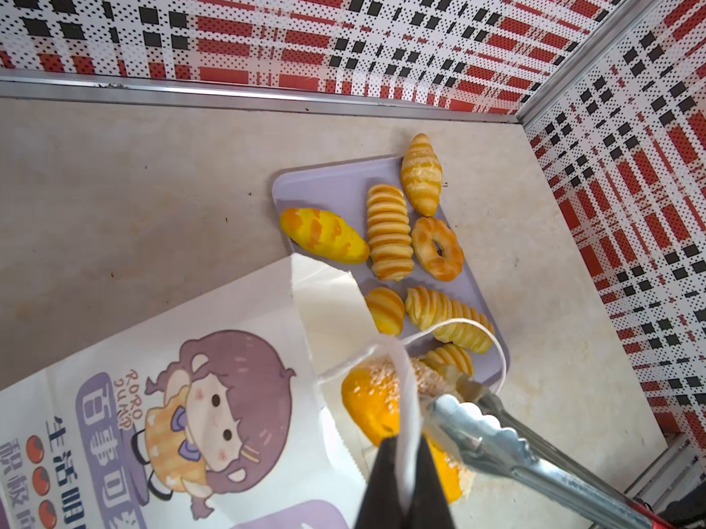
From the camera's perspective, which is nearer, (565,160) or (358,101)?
(358,101)

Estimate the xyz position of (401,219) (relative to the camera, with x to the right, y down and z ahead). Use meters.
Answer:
(0.076, -0.063, 0.516)

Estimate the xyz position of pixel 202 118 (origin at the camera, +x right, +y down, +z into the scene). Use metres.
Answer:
(-0.202, -0.189, 0.514)

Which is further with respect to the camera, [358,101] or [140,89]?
[358,101]

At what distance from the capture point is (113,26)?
469mm

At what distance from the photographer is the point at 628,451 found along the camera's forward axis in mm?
558

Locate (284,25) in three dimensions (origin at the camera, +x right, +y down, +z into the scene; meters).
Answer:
(-0.094, -0.321, 0.513)

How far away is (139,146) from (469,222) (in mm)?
500

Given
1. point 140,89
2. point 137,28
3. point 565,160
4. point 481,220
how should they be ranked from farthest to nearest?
point 565,160 → point 481,220 → point 140,89 → point 137,28

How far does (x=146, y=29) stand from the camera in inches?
18.92

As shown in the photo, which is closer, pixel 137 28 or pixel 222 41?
pixel 137 28

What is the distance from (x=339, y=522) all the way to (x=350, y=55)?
619 millimetres

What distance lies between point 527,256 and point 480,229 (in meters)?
0.114

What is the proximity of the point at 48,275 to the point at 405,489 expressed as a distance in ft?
1.481

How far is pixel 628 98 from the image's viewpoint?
24.38 inches

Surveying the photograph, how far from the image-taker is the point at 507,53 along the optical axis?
25.48 inches

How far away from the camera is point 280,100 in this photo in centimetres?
58.0

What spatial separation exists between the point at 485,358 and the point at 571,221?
463 mm

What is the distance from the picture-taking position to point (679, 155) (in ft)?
1.829

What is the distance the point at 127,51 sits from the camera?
50.2cm

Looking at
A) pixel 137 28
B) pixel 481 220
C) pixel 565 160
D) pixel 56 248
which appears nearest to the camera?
pixel 56 248

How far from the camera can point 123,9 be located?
452 millimetres
